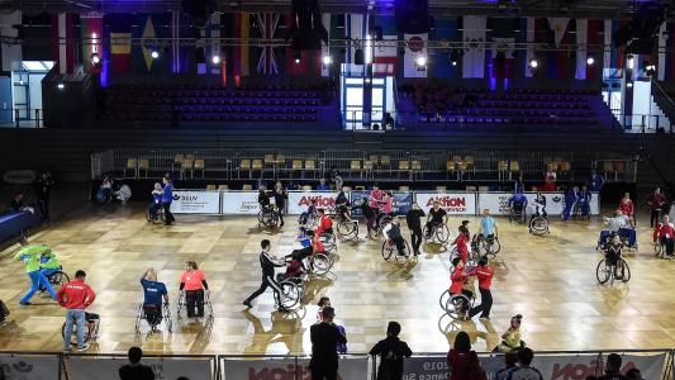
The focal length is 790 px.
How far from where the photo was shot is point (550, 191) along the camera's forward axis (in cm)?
2953

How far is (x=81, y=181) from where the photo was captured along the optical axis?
36.6 m

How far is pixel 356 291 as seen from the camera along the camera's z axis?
1820cm

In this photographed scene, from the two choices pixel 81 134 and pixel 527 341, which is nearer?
pixel 527 341

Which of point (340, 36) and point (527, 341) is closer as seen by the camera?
point (527, 341)

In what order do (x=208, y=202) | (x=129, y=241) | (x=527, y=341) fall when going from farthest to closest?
(x=208, y=202)
(x=129, y=241)
(x=527, y=341)

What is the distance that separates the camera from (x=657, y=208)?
2558 cm

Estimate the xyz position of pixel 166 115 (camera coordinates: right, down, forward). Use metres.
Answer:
(-8.33, -3.61, 38.85)

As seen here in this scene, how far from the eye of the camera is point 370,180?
3257cm

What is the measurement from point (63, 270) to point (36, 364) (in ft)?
30.2

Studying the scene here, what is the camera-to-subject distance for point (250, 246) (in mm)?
23431

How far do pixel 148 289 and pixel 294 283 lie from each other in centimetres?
320

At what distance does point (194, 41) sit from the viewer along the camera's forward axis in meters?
32.0

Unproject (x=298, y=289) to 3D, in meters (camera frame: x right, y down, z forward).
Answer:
(-0.83, 2.12, 16.79)

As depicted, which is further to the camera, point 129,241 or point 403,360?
point 129,241

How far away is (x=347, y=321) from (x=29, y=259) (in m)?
6.86

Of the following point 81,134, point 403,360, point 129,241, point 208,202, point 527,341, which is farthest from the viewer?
point 81,134

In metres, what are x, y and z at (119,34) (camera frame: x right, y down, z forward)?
(-9.72, -6.92, 35.70)

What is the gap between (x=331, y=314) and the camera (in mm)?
10994

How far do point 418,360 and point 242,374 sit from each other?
256 cm

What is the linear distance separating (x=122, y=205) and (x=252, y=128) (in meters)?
8.97

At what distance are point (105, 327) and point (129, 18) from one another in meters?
24.3

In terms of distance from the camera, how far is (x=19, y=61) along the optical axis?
4081 centimetres
